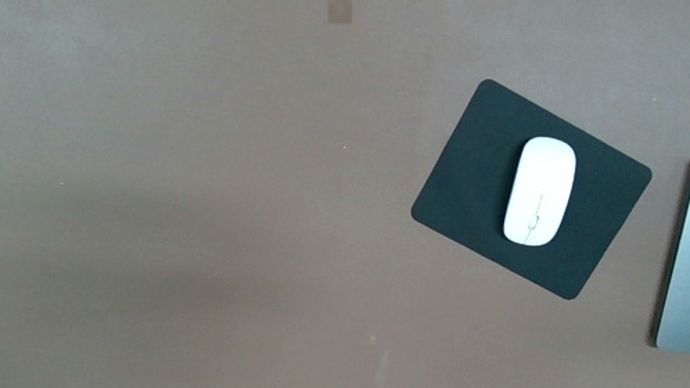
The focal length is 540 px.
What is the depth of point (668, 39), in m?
0.54
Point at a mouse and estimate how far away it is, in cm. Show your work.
Location: (547, 162)
Edge pixels: (527, 246), (554, 139)
Size in the image = sqrt((554 - 527)^2 + (246 - 139)^2) = 110 px
Real size ≈ 11.4 cm
Depth = focal length * real size / size in the image = 540 * 11.4 / 110 = 56.0 cm
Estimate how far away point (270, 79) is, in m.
0.56
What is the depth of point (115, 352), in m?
0.62
